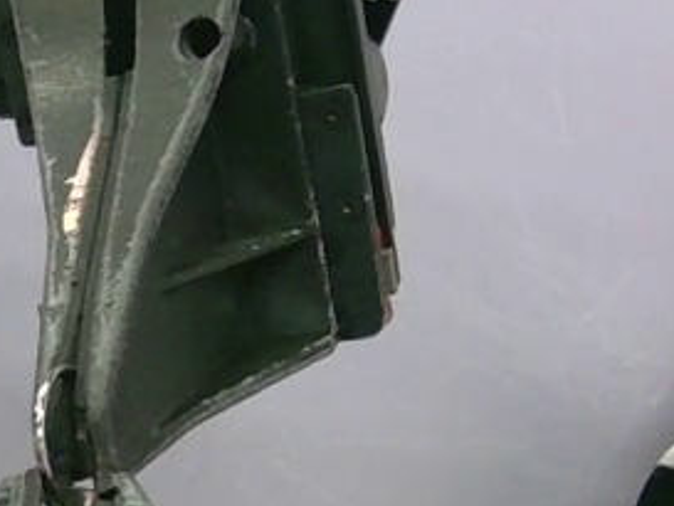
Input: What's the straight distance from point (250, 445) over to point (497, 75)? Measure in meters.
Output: 0.304 m
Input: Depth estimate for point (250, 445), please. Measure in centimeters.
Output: 78.7 cm
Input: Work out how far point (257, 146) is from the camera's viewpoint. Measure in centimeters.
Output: 21.1 cm
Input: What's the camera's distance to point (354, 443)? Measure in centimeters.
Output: 81.0 cm
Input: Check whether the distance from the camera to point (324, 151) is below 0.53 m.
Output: yes
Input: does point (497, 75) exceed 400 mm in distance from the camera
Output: yes
